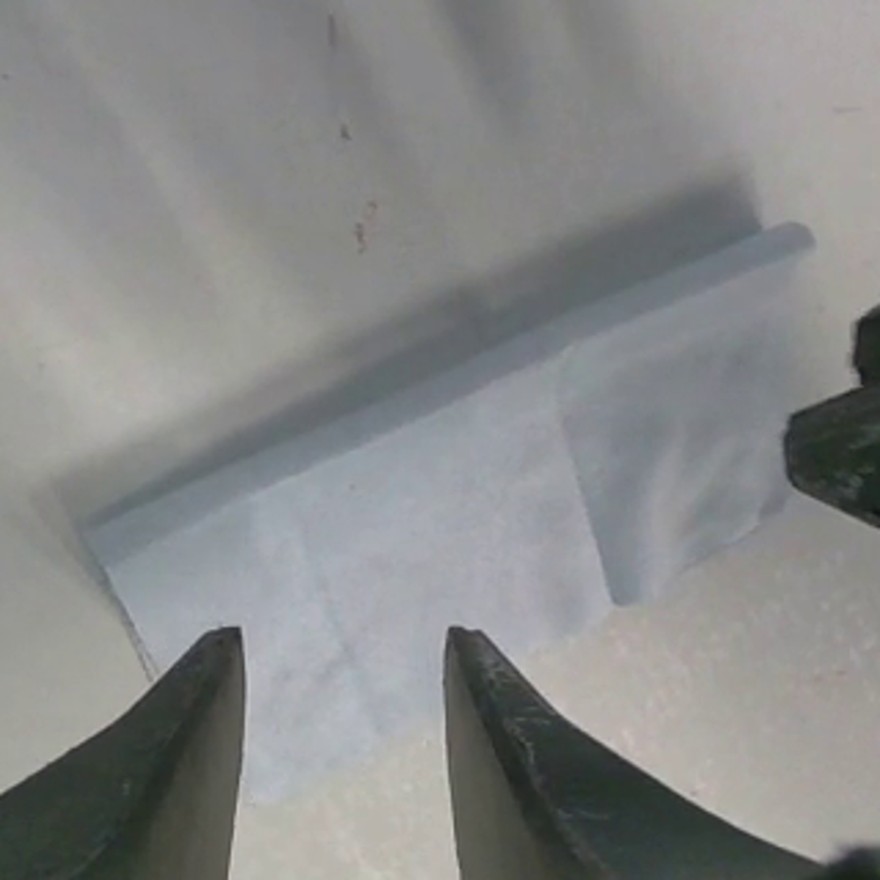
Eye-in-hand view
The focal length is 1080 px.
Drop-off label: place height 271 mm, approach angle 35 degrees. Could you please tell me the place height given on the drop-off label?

271 mm

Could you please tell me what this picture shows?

A pale bluish, cloth-like or paper-like sheet lies on a light surface, with dark gripper fingers at the edges of the view.

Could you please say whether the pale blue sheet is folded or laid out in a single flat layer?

It looks folded.

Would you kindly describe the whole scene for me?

The camera looks at a light greyish surface with a few small marks on it. A pale bluish piece of thin material rests at a slant across the middle, casting a soft shadow along its upper edge. Dark gripper fingers reach in from the bottom, and another dark object pokes in from the right.

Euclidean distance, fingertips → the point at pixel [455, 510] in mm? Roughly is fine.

53

